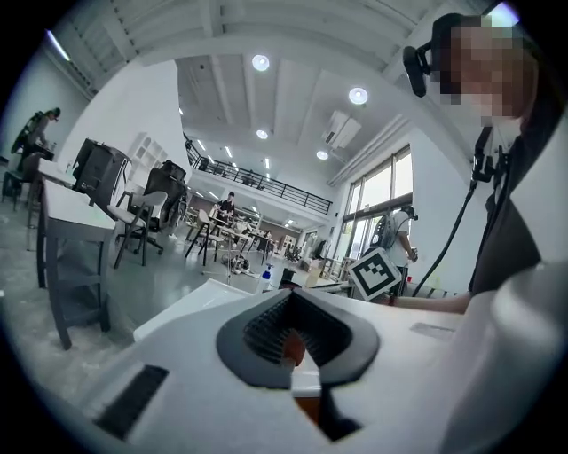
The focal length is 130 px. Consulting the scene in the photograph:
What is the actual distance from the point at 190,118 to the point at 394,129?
9.55 meters

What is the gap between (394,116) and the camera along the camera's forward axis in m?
2.55

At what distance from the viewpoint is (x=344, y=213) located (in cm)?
566.3

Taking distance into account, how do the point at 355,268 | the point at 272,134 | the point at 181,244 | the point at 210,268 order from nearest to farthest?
the point at 355,268
the point at 210,268
the point at 181,244
the point at 272,134

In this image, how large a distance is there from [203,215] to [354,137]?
18.528 ft

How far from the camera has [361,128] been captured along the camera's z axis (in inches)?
152.37

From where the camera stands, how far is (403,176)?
2.91m

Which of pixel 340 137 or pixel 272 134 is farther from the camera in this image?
pixel 272 134

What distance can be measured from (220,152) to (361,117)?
6.85 metres

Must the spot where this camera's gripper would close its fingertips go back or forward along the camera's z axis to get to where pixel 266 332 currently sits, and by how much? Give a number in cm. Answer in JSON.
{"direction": "back", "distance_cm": 3.6}

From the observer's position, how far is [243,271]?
85.88 inches

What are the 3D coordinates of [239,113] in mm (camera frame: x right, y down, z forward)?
(-2486, -5600, 5459)

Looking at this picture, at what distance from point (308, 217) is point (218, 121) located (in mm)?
7234

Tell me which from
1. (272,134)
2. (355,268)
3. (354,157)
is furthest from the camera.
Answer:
(272,134)

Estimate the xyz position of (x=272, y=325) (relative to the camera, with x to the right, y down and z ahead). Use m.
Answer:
(-0.011, 0.070, 0.078)

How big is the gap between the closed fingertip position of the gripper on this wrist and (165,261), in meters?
2.00

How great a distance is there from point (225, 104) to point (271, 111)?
7.510 ft

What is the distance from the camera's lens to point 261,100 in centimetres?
460.2

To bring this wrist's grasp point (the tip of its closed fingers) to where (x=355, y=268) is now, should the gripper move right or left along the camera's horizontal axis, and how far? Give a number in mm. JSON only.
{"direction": "right", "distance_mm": 106}

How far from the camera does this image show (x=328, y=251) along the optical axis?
535.1cm

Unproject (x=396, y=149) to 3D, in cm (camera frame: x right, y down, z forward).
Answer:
(333.2, -227.3, 315.4)

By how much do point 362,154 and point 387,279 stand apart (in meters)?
5.47

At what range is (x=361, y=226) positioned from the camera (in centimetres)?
437.3

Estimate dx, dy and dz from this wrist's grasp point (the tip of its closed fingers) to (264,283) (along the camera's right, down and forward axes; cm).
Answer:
(-9.3, 16.9, 35.3)

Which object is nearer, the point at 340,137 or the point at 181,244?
the point at 181,244

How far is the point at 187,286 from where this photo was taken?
41.77 inches

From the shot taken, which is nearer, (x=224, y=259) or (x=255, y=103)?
(x=224, y=259)
